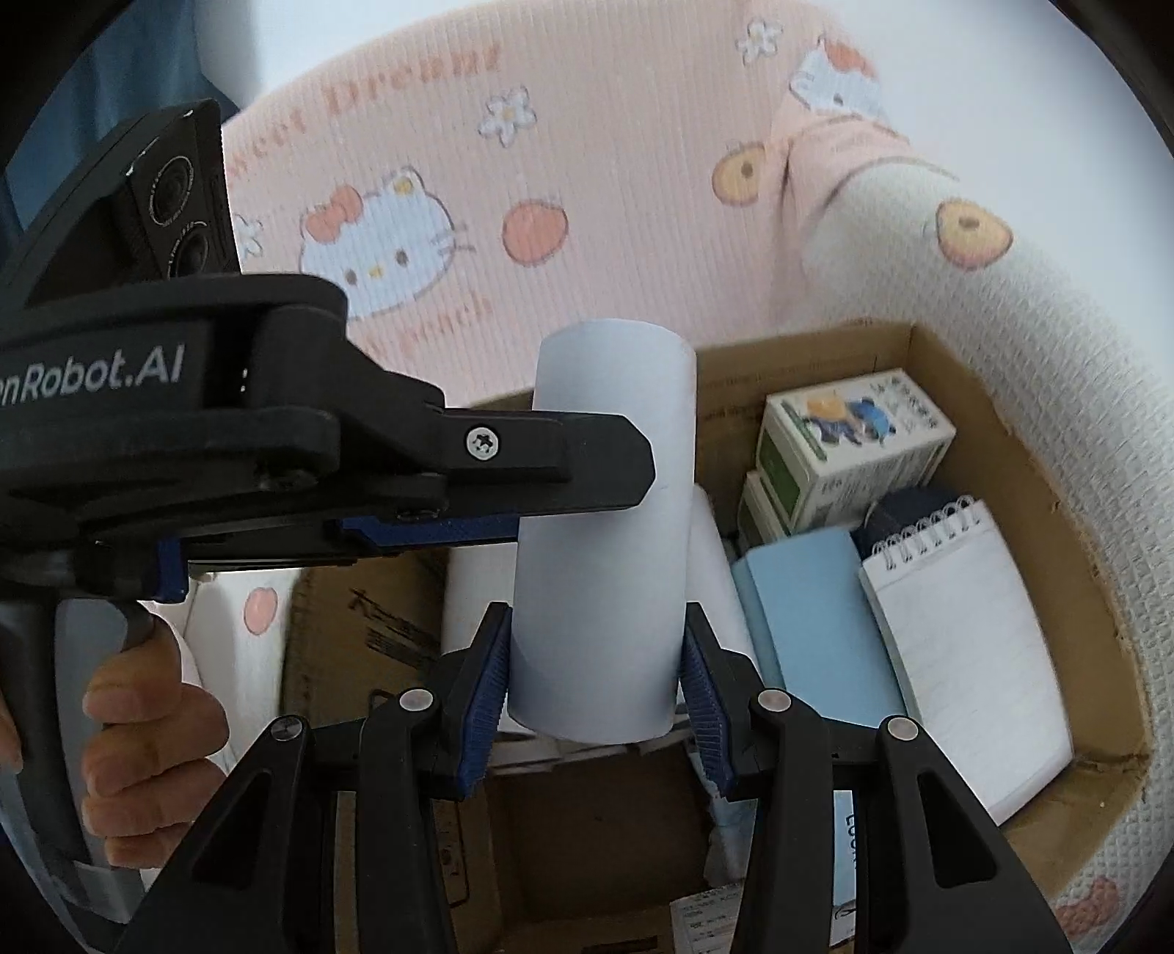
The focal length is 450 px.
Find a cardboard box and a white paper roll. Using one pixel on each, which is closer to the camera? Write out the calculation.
Cardboard box: pixel (837, 445), depth ≈ 15.9 cm
White paper roll: pixel (601, 581), depth ≈ 9.7 cm
Compare the depths: 9.7 < 15.9
Closer to the camera: white paper roll
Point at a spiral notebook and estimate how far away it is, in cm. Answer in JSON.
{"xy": [943, 584], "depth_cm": 12.7}
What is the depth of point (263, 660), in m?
0.339
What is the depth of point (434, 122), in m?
0.291
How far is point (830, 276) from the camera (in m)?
0.271
